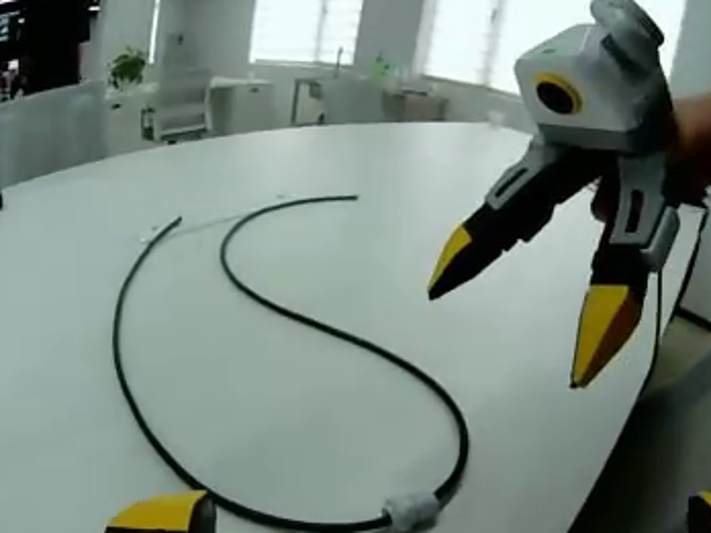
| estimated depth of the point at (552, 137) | 23.2 cm |
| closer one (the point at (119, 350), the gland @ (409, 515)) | the gland @ (409, 515) |
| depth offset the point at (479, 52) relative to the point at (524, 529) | 235.8 cm |
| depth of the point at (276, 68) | 421.8 cm |
